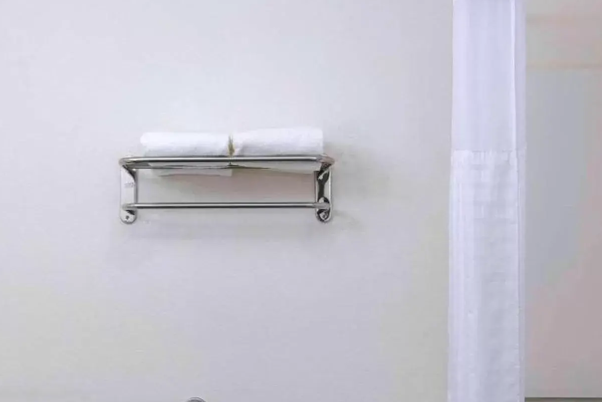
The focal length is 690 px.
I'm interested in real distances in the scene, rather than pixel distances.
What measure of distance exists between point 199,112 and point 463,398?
1032 millimetres

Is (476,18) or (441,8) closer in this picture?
(476,18)

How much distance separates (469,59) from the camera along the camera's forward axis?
1.74m

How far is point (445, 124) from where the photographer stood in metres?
2.06

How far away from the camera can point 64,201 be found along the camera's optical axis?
192cm

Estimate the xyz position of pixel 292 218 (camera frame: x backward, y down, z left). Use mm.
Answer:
(-1977, 55, 31)

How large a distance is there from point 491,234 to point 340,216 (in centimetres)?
47

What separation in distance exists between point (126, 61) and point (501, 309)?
3.93 ft

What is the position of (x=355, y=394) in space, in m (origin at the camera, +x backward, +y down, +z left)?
(-1.95, 0.55, -0.15)

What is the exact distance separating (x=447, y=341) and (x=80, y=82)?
126 centimetres

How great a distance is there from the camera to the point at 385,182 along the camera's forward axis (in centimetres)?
202

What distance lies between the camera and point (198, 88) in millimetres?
1983

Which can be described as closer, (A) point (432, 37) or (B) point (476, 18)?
(B) point (476, 18)

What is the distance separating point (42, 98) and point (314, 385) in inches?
44.2

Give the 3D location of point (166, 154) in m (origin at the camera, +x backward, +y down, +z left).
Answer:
(-1.79, -0.12, 0.35)

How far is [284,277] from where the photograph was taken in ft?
6.43

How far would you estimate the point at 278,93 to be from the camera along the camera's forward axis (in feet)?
6.59

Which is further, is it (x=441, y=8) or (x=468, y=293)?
(x=441, y=8)

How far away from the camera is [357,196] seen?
2.01 metres

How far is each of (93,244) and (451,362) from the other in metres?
1.01

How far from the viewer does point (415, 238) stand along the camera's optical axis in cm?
201
